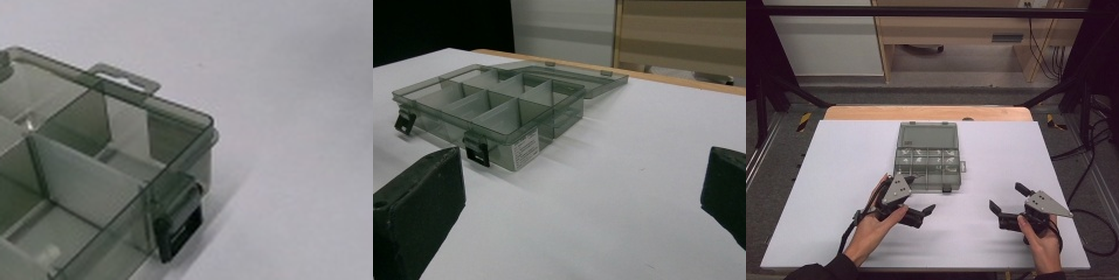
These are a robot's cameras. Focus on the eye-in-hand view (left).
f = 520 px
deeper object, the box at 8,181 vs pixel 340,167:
pixel 340,167
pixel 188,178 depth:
203 millimetres
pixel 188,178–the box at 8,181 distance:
77 millimetres
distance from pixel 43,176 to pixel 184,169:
69 millimetres
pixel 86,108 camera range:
244 millimetres
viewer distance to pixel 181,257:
215 millimetres
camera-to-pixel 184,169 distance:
206 millimetres
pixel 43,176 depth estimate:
231 millimetres
